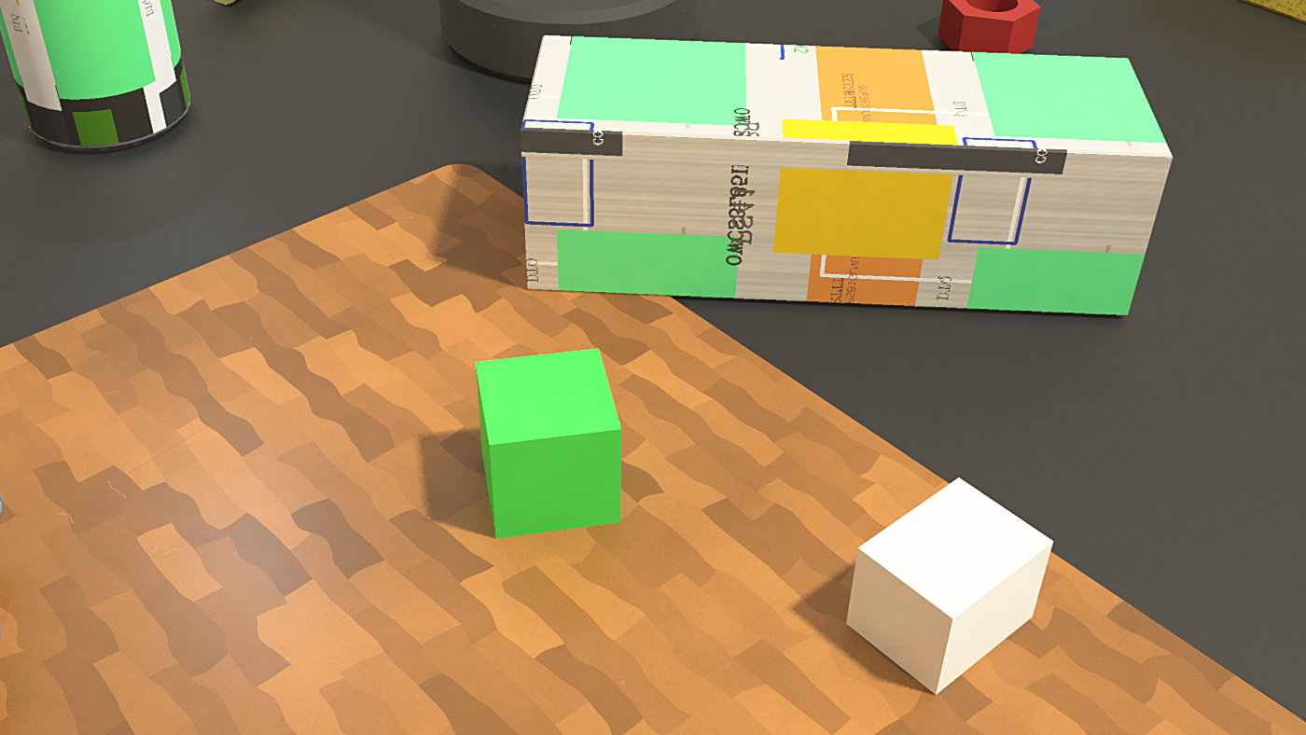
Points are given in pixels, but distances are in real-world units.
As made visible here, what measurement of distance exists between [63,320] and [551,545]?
20.5 cm

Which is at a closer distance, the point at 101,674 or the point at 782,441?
the point at 101,674

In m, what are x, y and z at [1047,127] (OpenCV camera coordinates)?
(0.132, -0.080, 0.481)

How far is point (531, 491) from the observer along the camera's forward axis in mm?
411

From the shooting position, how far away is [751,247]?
1.638 feet

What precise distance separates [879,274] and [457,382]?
152 millimetres

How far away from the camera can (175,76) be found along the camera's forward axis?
59.2 cm

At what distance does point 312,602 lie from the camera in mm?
400

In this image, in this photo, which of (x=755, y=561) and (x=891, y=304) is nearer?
(x=755, y=561)

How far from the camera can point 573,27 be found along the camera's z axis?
0.618 metres

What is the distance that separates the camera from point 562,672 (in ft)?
1.254

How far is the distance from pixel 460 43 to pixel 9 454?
28.9cm

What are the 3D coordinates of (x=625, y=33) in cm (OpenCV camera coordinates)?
(-1.2, -14.6, 62.6)

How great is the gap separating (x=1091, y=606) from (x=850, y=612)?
0.070m

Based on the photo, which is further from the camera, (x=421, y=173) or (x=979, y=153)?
(x=421, y=173)

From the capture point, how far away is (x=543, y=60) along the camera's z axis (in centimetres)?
51.2

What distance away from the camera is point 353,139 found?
1.964ft

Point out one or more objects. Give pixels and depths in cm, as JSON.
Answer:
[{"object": "box", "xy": [839, 174], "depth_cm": 47.9}]
